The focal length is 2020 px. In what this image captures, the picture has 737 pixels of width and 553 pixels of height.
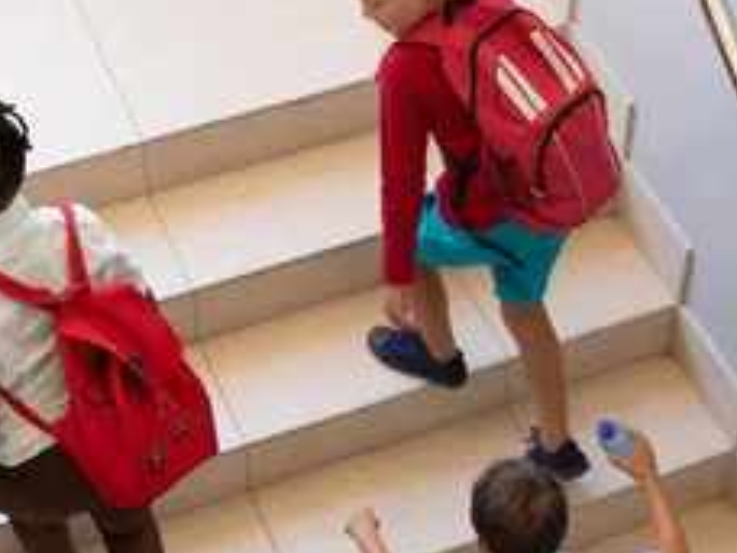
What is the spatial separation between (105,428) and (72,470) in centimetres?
18

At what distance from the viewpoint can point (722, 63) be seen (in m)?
4.45

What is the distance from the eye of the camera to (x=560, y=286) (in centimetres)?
516

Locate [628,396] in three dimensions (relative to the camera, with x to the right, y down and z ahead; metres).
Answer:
(0.66, 0.30, 5.14)

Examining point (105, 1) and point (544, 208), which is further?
point (105, 1)

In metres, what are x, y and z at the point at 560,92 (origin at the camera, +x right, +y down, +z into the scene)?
(0.37, -0.36, 3.90)

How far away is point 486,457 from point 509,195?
3.57ft

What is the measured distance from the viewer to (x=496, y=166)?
159 inches

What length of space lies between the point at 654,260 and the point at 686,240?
19cm

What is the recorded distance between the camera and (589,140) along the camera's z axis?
3915 millimetres

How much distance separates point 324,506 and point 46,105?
47.9 inches

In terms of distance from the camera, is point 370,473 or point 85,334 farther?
point 370,473

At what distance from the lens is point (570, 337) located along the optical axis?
16.6ft

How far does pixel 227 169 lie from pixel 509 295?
96cm

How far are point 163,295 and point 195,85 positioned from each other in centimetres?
60

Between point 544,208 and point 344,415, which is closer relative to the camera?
point 544,208

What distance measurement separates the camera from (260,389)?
4899mm

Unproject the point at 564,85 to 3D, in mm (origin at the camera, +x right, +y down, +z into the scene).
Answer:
(380, -371, 3906)

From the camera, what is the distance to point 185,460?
13.2 ft

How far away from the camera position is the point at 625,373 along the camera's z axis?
5.20 metres

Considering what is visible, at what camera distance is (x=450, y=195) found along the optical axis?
14.1 feet
